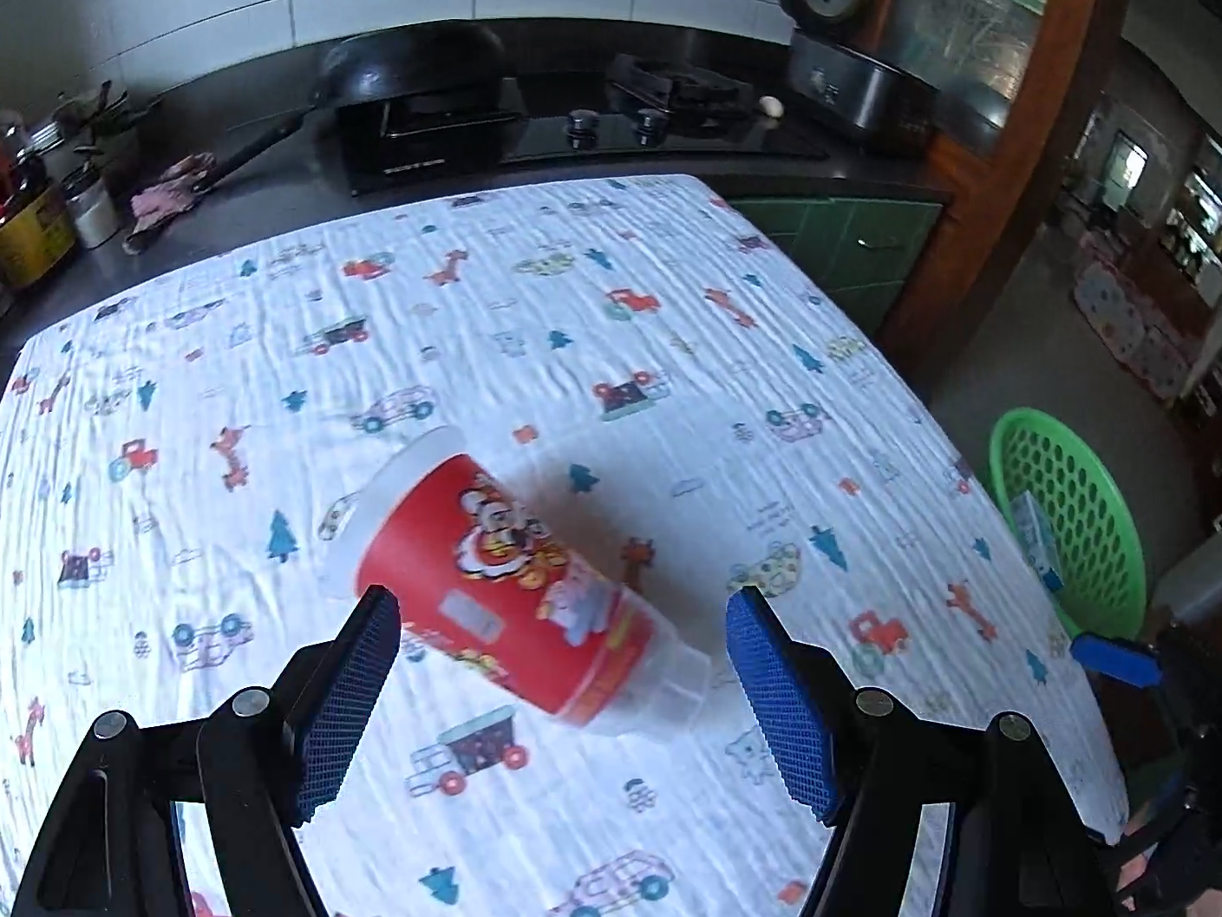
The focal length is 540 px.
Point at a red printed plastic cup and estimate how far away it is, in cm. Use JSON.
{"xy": [484, 581], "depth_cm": 18.4}
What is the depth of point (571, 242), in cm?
43.7
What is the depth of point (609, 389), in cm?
33.8
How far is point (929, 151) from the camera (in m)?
0.830
